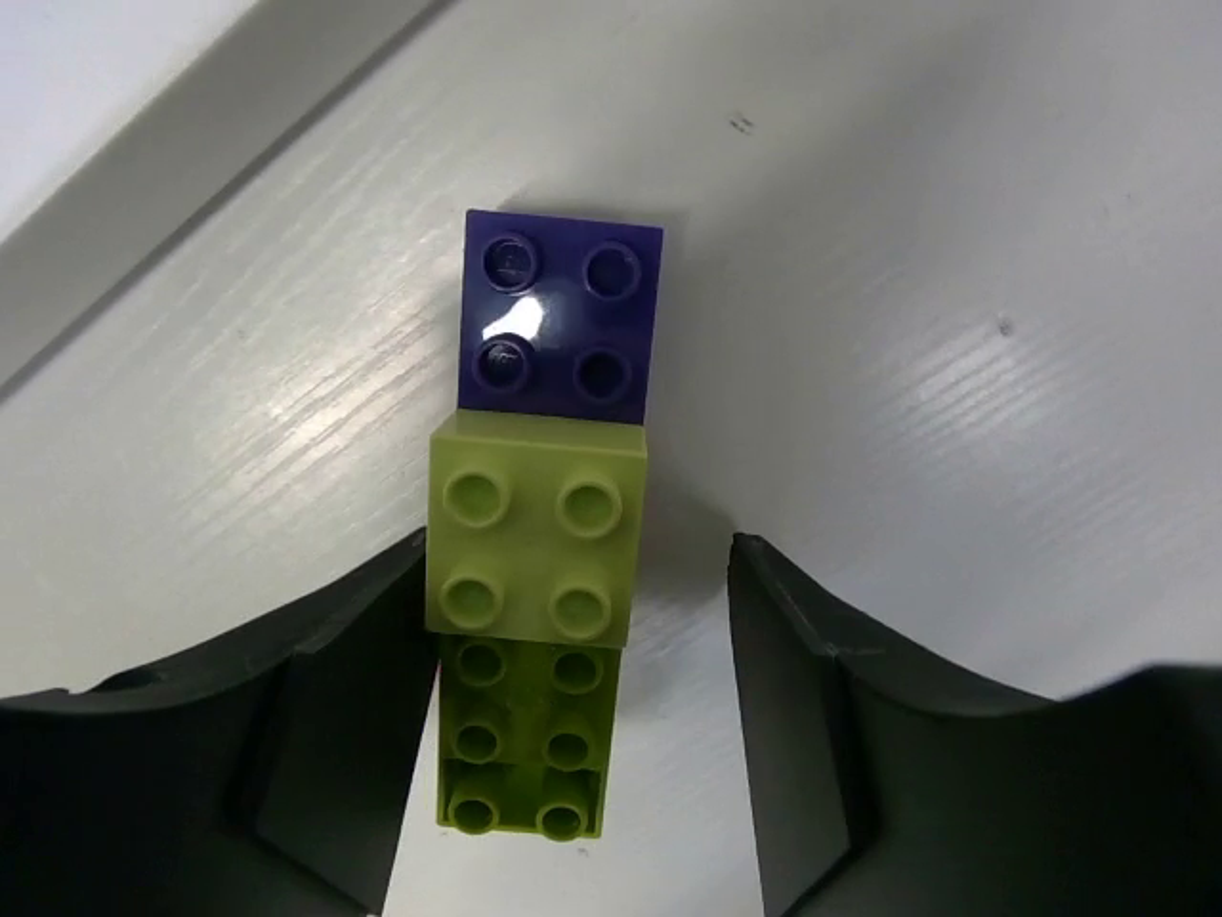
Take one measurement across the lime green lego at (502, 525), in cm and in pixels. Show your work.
Physical span ≈ 3.1 cm
Endpoints: (429, 519), (639, 537)
Span in pixels = sqrt((639 - 429)^2 + (537 - 519)^2) = 211 px
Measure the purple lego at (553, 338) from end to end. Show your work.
Physical span ≈ 3.1 cm
Endpoints: (547, 414), (565, 218)
Span in pixels = sqrt((565 - 547)^2 + (414 - 218)^2) = 197 px
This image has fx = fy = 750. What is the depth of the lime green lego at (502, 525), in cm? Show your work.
Depth = focal length * physical span / span in pixels = 750 * 3.1 / 211 = 11.0 cm
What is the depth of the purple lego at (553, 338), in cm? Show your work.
Depth = focal length * physical span / span in pixels = 750 * 3.1 / 197 = 11.8 cm
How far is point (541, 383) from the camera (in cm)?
12.2
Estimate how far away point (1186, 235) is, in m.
0.135
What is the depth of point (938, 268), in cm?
13.7
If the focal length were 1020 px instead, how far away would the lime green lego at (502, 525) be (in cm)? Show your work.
Depth = focal length * physical span / span in pixels = 1020 * 3.1 / 211 = 15.0 cm
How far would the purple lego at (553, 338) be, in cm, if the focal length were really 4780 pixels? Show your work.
Depth = focal length * physical span / span in pixels = 4780 * 3.1 / 197 = 75.2 cm
